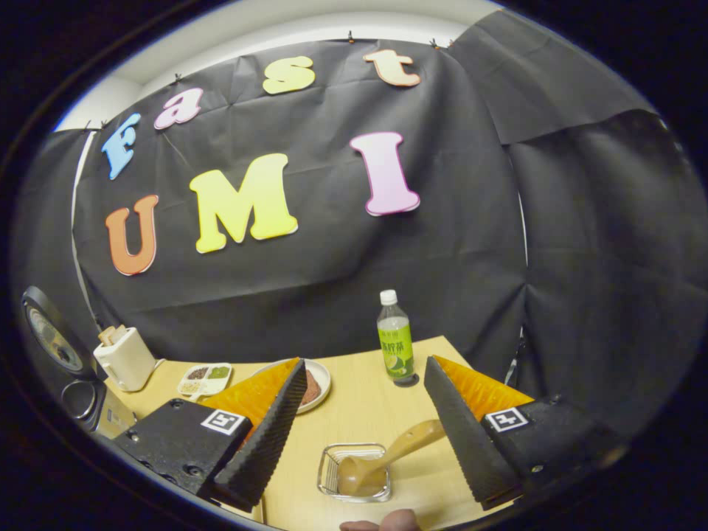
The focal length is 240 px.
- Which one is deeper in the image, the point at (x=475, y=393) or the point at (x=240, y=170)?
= point at (x=240, y=170)
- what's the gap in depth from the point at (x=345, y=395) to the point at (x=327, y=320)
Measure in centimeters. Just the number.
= 29.4
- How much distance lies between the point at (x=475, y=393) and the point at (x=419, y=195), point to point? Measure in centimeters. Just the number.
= 66.5
